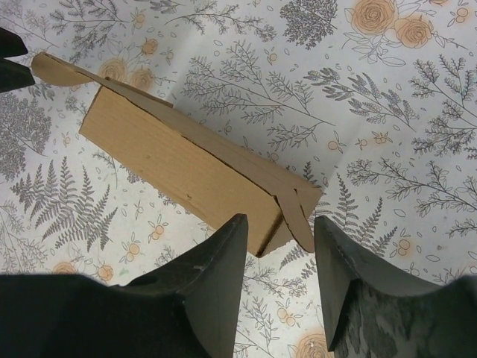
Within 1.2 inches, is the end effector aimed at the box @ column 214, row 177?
no

